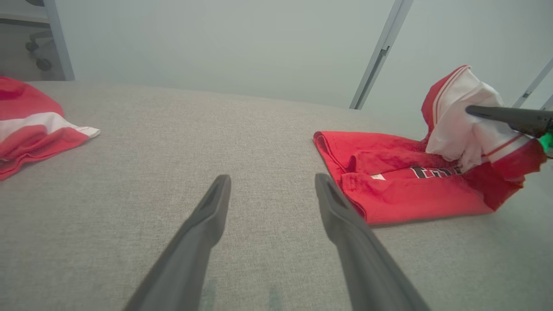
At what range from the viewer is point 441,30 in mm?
764

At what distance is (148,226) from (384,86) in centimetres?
94.4

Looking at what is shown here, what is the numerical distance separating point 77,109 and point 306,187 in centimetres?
31.6

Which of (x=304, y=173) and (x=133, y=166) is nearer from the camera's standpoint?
(x=133, y=166)

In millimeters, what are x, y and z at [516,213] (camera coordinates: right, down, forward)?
(375, 98, 316)

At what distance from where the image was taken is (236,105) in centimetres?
39.0

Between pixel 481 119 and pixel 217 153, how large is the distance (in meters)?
0.329

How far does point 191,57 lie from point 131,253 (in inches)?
24.92

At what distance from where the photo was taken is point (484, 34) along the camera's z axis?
2.623 feet

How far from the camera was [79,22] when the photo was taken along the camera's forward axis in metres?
0.538

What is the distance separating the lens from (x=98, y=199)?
0.591 feet

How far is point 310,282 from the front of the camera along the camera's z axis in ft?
0.564

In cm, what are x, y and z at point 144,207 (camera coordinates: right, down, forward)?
(-11.3, 4.9, 18.4)

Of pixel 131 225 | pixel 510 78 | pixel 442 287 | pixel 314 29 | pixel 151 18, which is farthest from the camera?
pixel 510 78

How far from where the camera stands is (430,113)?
1.031ft

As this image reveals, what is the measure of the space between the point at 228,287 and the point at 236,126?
0.212m

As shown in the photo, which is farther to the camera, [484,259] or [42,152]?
[484,259]

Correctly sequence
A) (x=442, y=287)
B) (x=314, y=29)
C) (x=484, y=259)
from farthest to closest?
(x=314, y=29), (x=484, y=259), (x=442, y=287)

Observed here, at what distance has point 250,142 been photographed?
291 millimetres

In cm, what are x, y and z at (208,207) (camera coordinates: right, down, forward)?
(-2.5, 2.2, 8.2)

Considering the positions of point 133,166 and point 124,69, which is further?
point 124,69

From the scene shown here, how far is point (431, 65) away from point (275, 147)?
89.7 centimetres

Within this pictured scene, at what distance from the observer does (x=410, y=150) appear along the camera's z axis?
33.8 centimetres
